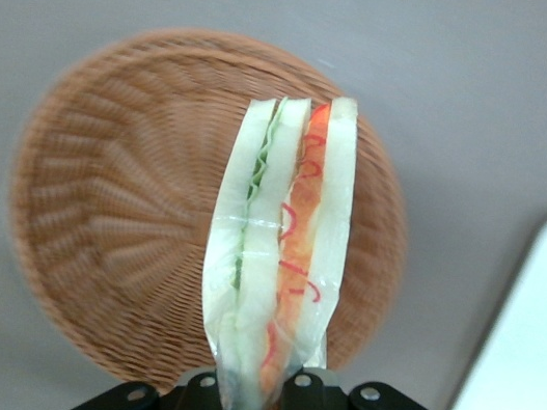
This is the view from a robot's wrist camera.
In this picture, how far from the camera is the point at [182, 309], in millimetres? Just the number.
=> 361
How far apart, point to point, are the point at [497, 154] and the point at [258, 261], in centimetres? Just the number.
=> 26.5
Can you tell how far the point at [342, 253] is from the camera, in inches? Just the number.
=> 5.5
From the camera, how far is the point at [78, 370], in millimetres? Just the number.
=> 409
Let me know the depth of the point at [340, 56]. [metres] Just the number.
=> 0.308
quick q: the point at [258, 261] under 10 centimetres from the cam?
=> No
